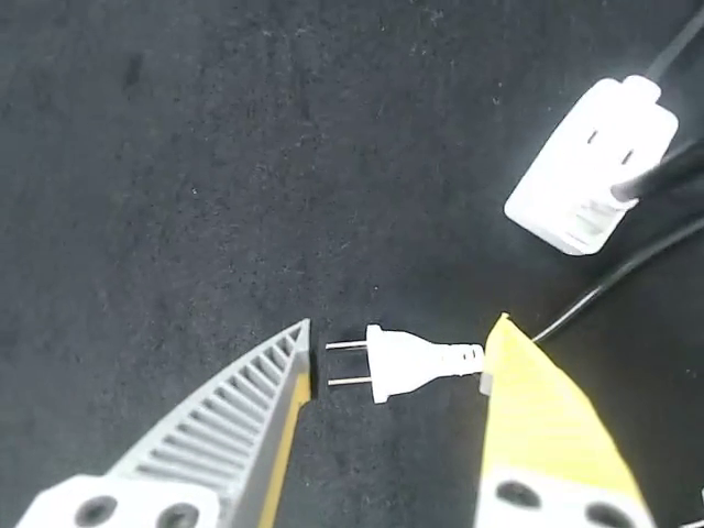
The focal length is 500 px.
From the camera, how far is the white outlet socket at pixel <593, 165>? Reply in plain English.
15.2 centimetres from the camera.
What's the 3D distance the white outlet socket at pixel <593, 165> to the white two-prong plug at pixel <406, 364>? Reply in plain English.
My estimate is 8.4 centimetres.
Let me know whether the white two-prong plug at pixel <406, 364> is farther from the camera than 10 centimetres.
Yes
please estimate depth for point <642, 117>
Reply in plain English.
About 15.1 centimetres from the camera.
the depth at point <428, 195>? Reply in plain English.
Roughly 17.4 centimetres from the viewpoint.
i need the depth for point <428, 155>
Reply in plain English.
Roughly 17.4 centimetres from the viewpoint.
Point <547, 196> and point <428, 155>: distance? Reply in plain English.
It comes to 4.2 centimetres.
